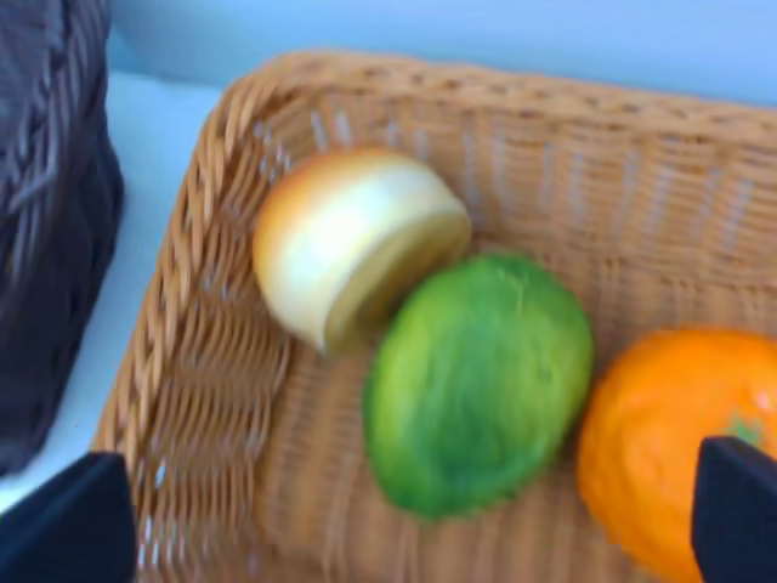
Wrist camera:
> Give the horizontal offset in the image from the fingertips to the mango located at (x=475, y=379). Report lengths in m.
right 0.021 meters
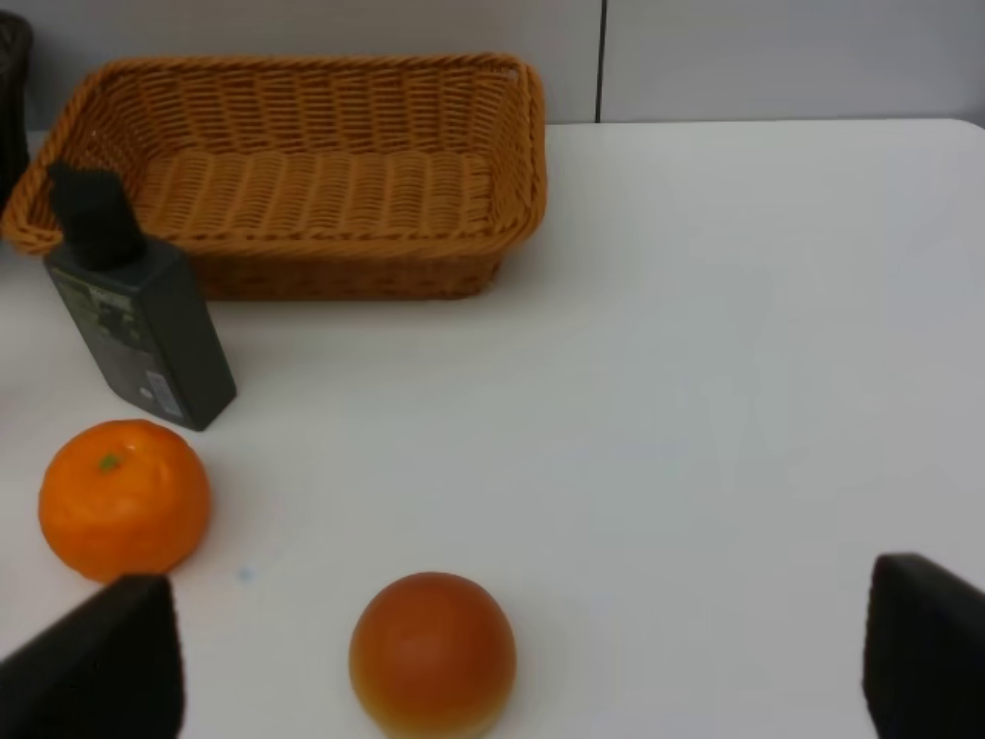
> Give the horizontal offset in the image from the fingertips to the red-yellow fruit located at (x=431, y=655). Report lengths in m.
left 0.026 meters
